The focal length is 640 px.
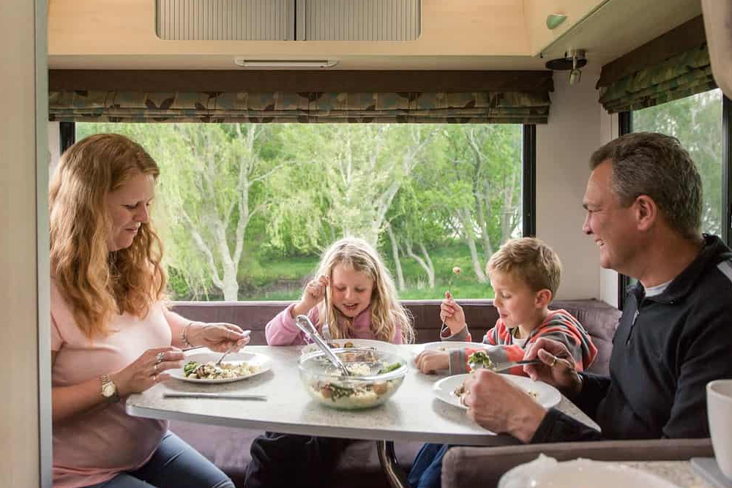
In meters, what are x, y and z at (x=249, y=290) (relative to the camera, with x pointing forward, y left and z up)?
(3.67, 0.66, -0.27)

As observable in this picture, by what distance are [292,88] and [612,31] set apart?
1.62 m

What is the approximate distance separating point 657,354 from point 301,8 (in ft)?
7.25

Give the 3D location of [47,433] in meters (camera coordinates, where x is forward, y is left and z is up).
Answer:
(1.04, 0.52, -0.31)

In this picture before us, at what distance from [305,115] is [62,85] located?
1283 millimetres

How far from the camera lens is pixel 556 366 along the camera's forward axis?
67.3 inches

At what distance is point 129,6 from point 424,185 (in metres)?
1.74

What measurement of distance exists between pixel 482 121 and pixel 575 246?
0.86m

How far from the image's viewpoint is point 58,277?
5.51ft

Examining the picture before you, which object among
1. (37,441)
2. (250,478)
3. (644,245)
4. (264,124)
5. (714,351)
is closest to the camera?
(37,441)

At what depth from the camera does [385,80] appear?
133 inches

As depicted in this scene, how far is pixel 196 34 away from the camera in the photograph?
297 centimetres

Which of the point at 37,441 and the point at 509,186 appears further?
the point at 509,186

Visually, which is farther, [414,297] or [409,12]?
[414,297]

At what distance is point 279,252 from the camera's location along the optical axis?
11.9 feet

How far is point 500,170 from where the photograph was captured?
11.8 ft

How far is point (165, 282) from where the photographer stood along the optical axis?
6.73 ft

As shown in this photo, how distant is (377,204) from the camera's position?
11.9 feet

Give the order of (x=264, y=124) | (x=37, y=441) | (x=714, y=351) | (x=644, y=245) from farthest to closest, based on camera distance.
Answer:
(x=264, y=124)
(x=644, y=245)
(x=714, y=351)
(x=37, y=441)

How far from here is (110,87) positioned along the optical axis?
339 centimetres

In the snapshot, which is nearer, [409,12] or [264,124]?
[409,12]

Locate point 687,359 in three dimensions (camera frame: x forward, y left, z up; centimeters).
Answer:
(138, -69, -25)

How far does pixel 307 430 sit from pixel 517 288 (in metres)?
1.09
